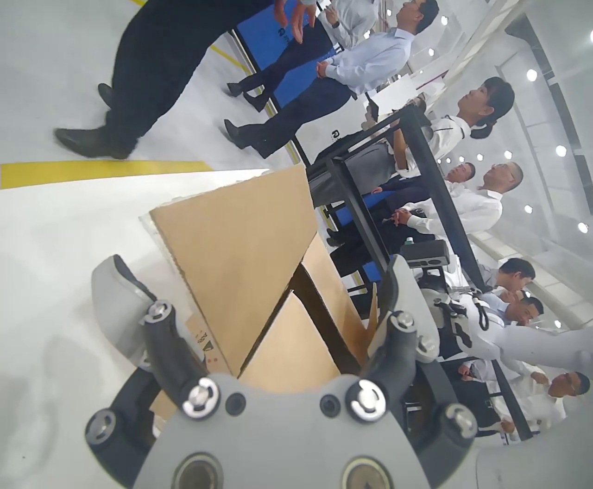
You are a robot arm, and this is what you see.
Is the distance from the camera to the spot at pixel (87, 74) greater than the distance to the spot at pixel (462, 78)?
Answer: No
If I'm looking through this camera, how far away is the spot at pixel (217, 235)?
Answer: About 145 mm from the camera.
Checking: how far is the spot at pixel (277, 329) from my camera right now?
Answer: It's roughly 196 mm from the lens.
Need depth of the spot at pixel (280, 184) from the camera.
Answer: I'd say 248 mm.
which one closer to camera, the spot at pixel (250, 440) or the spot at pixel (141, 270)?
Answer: The spot at pixel (250, 440) is in front.
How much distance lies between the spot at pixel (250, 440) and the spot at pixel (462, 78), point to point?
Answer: I'd say 7423 mm.
